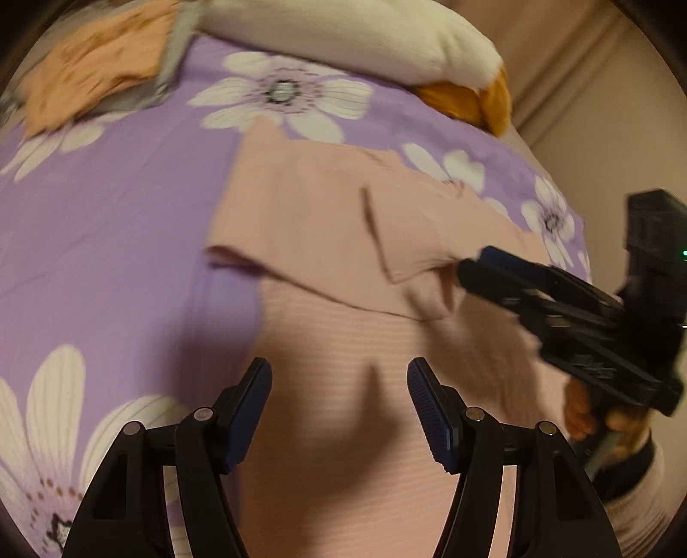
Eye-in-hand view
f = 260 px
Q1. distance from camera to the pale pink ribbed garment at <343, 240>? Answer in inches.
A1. It's about 7.0 inches away.

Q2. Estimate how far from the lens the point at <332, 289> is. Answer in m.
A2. About 0.159 meters from the camera.

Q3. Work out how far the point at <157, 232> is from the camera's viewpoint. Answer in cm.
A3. About 13.7 centimeters.

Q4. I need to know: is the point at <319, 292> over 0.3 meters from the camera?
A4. No.

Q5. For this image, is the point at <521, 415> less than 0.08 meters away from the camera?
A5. No.

